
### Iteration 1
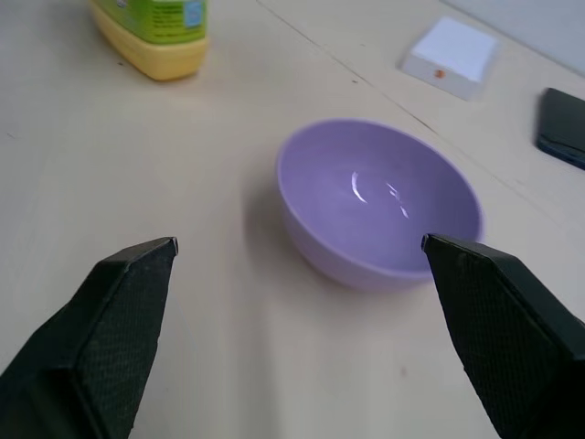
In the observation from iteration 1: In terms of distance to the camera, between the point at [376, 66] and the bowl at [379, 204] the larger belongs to the point at [376, 66].
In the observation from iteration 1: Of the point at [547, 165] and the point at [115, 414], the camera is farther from the point at [547, 165].

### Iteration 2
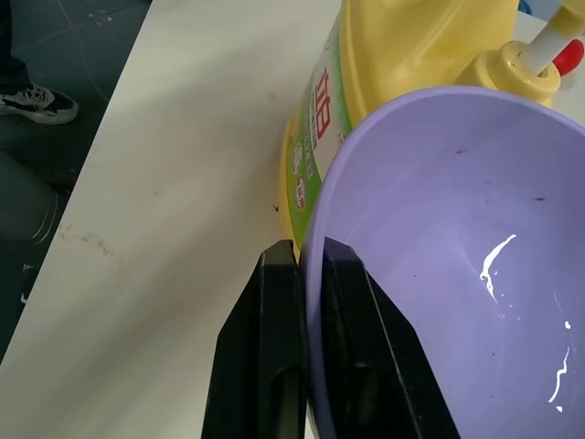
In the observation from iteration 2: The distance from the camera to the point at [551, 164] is 11.6 cm.
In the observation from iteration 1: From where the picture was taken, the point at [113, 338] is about 6.5 cm away.
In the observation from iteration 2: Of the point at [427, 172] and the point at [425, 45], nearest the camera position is the point at [427, 172].
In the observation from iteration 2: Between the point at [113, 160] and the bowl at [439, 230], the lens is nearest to the bowl at [439, 230].
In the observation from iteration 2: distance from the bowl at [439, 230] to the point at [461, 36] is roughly 7.7 cm
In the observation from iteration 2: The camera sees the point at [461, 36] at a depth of 14.1 cm.
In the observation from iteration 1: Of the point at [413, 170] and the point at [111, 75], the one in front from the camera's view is the point at [413, 170].
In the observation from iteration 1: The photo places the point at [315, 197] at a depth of 25.2 cm.
